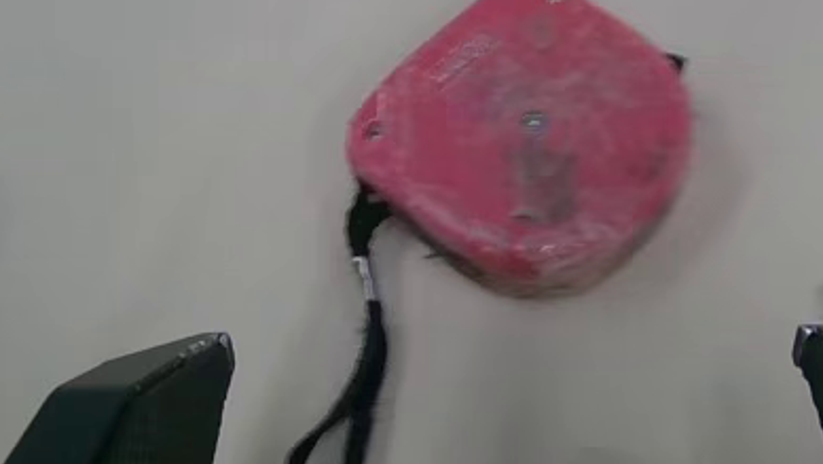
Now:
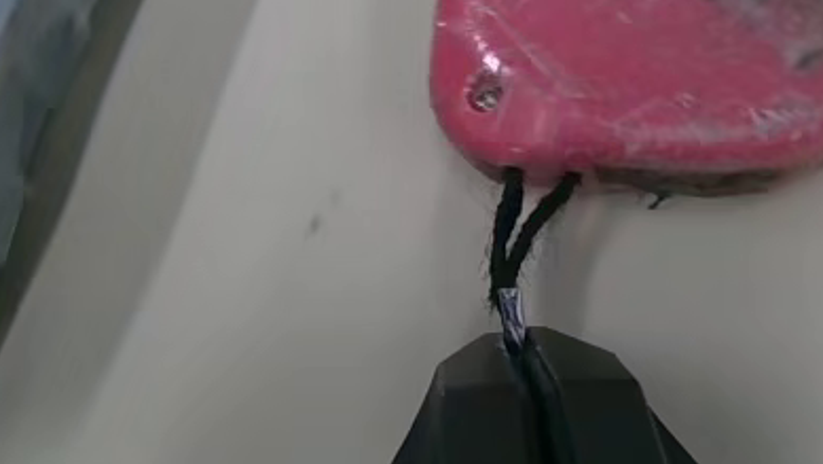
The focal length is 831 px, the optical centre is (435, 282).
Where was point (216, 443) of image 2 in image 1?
out of view
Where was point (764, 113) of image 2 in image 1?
moved
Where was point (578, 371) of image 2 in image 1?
on the gripper
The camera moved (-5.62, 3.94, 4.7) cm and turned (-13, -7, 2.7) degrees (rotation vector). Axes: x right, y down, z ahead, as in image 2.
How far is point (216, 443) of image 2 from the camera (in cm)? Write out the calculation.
Match in image 1: out of view, so can't triangulate
Estimated depth ≈ 10.8 cm
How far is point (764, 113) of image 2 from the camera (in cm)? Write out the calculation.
Match in image 1: it moved, so can't triangulate
Estimated depth ≈ 8.7 cm
